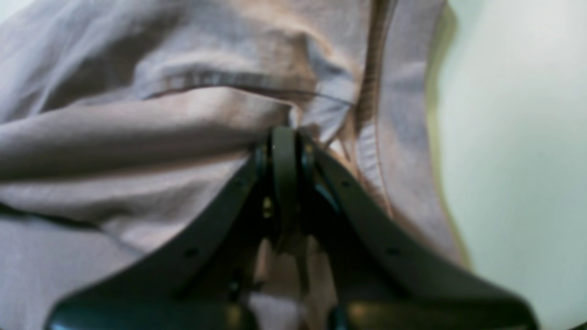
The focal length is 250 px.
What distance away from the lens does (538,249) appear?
0.416 ft

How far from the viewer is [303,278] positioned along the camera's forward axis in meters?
0.11

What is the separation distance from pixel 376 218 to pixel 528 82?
0.13 metres

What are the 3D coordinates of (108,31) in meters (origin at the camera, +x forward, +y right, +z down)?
(0.107, -0.080, -0.057)

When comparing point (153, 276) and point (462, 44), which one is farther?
point (462, 44)

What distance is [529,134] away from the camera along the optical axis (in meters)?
0.13

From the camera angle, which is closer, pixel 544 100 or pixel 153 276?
pixel 153 276

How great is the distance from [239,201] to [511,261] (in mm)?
144

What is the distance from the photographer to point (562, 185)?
0.419ft

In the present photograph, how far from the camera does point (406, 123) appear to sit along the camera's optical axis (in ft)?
0.43

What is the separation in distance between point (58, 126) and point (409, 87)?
16.2cm

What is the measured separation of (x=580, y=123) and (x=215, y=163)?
18.7cm

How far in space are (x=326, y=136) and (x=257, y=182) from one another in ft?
0.15

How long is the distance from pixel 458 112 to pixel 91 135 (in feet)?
0.57

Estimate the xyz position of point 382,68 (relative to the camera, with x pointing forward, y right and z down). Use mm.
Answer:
(133, 47, -51)

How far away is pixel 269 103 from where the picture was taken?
11.2 centimetres

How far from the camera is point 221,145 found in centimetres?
11.4

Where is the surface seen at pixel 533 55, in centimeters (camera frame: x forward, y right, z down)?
(13.0, 12.6, -5.8)

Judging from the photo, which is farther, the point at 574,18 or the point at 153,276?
the point at 574,18

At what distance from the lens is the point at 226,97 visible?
109 millimetres

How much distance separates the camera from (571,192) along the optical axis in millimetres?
127
